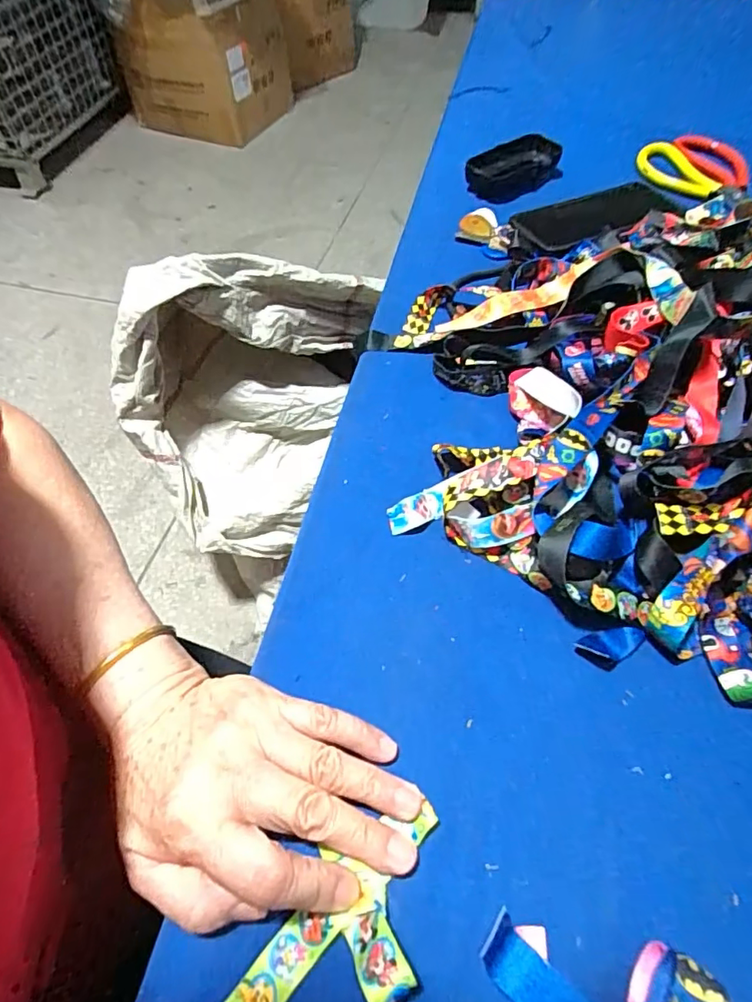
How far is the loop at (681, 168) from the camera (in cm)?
58.5
